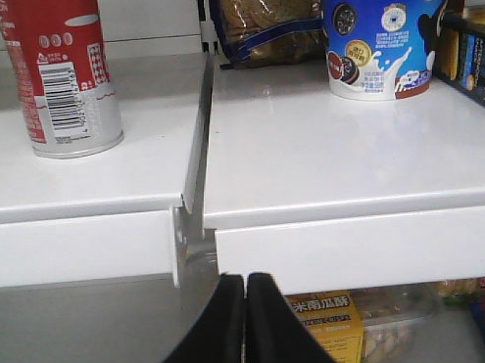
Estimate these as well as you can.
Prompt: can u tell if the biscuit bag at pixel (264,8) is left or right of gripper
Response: right

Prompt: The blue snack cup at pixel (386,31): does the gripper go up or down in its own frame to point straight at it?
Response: up

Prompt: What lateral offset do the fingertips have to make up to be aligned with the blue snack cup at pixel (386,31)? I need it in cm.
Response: right 8.9

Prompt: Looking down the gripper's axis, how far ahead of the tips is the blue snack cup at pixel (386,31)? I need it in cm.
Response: 20.5

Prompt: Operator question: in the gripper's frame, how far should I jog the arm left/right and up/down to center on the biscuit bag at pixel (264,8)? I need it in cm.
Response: right 2.2 / up 6.4

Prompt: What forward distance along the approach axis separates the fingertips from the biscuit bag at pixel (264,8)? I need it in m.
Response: 0.336

